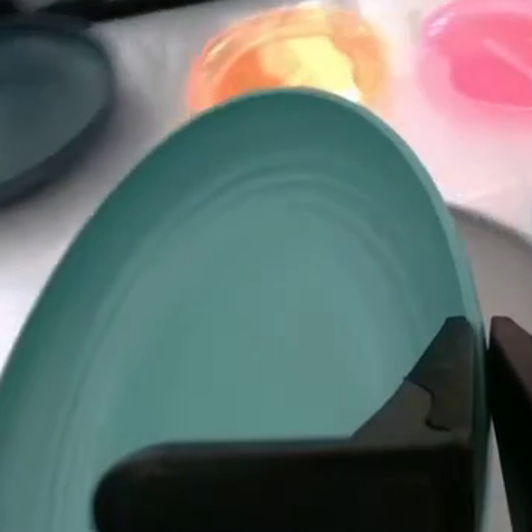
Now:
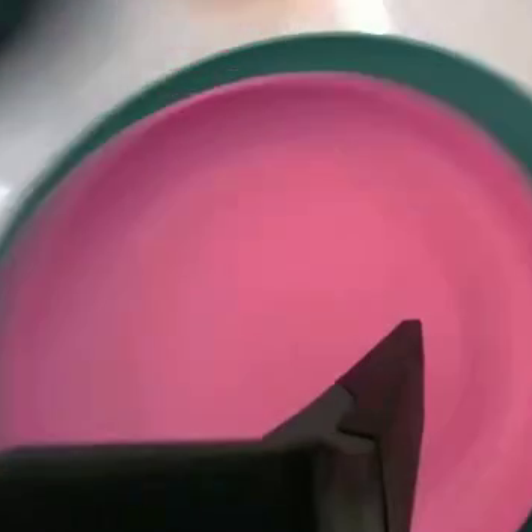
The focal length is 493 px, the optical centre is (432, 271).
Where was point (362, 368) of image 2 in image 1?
on the gripper
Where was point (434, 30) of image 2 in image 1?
hidden
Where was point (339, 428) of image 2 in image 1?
on the gripper
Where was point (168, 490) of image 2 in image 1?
on the gripper
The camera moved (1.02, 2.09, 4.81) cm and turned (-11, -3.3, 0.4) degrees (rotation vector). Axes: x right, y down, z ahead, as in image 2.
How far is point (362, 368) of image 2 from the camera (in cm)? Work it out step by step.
In image 1: it moves with the camera, so can't triangulate
Depth ≈ 8.0 cm
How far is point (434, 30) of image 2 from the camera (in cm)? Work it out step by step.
In image 1: hidden, so can't triangulate
Depth ≈ 26.8 cm
